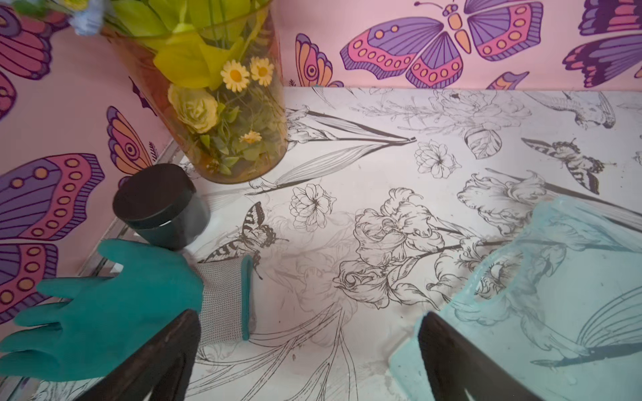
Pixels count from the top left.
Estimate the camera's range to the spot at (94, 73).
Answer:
11.7 inches
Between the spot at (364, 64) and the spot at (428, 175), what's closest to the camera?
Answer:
The spot at (428, 175)
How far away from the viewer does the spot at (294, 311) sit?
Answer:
7.9 inches
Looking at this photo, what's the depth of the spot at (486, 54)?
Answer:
14.6 inches
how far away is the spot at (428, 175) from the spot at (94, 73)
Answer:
17.8 inches
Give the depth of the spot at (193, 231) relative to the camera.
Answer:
9.5 inches
